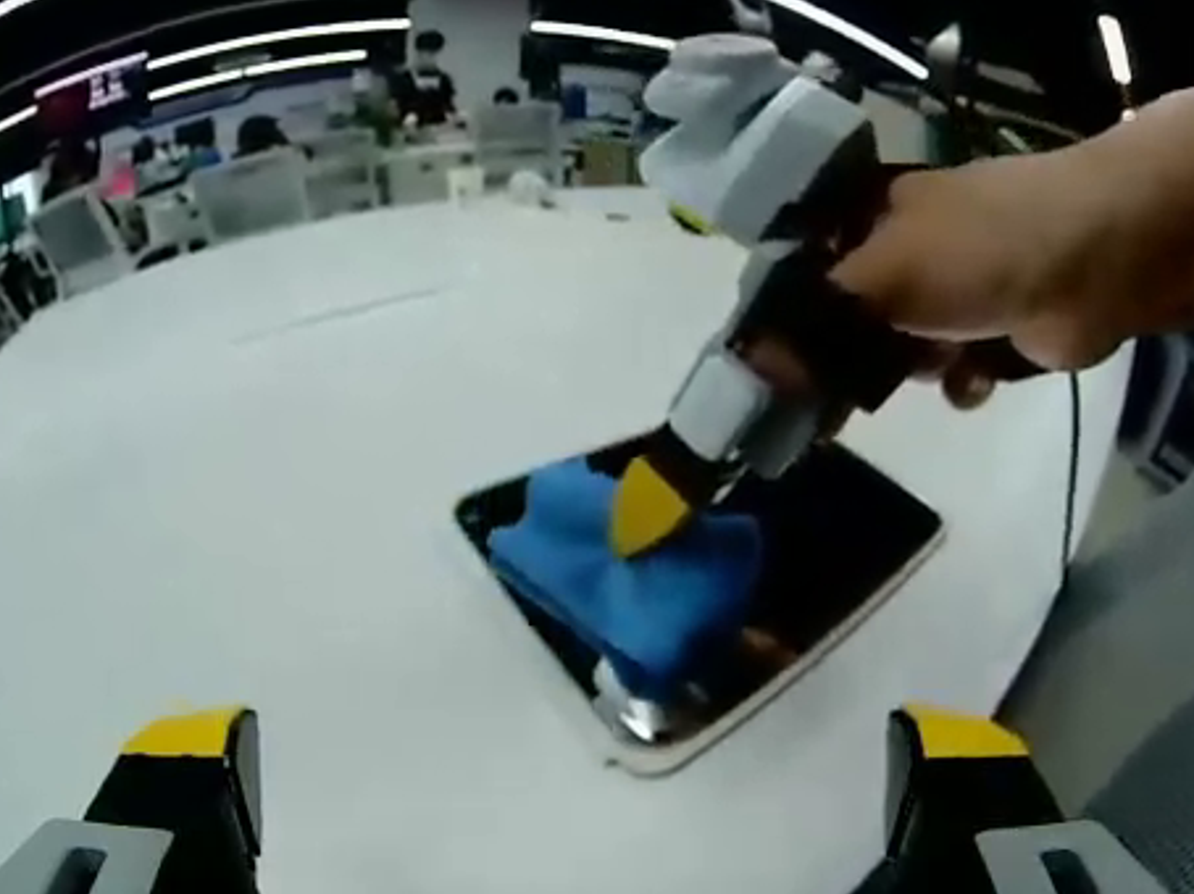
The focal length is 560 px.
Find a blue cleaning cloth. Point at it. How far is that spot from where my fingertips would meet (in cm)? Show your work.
Where the fingertips would meet: at (546, 683), depth ≈ 12.4 cm
Blue cleaning cloth: at (653, 608), depth ≈ 20.2 cm
Ahead = object depth - fingertip depth = 20.2 - 12.4 = 7.8 cm
Right of the fingertips ≈ 3.8 cm
Down from the fingertips ≈ 0.2 cm
Total distance = √(ahead² + right² + down²) = √(7.8² + 3.8² + 0.2²) = 8.7 cm
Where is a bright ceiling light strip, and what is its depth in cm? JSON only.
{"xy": [887, 51], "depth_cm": 308.2}
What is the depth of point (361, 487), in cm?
29.3
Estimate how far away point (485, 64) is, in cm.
465.1
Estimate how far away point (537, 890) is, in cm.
13.5
